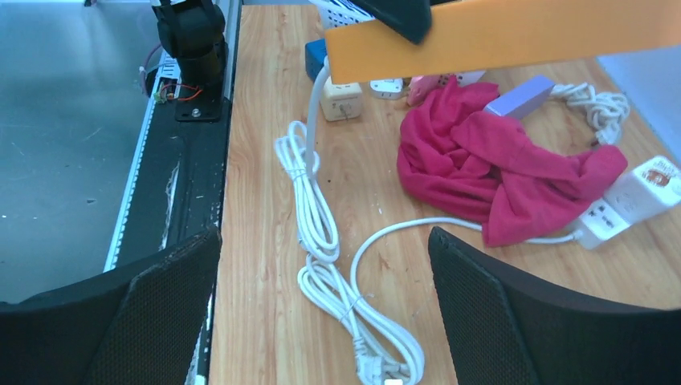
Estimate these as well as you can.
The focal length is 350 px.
Operator: Would someone who claims the orange socket strip lies right of the image centre be mistaken? Return JSON.
Robot: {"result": "no"}
Operator: Which way should the orange socket strip slide to get farther from the centre of the photo, right or left? Return JSON.
Robot: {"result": "right"}
